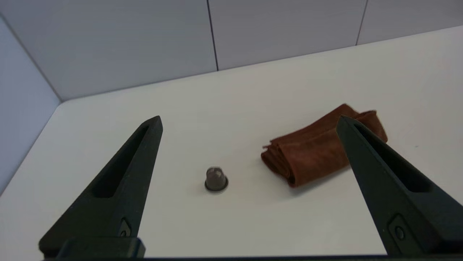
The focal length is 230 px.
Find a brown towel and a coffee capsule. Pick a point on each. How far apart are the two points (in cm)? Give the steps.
Brown towel: at (322, 148), depth ~ 33.8 cm
Coffee capsule: at (216, 179), depth ~ 33.3 cm
Offset in the image plane ~ 15.9 cm
Depth offset = 33.8 - 33.3 = 0.5 cm
Total distance = sqrt(offset in the image plane**2 + depth offset**2) = sqrt(15.9**2 + 0.5**2) = 15.9 cm
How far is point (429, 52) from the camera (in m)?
0.591
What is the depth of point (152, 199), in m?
0.341
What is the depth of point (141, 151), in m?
0.092
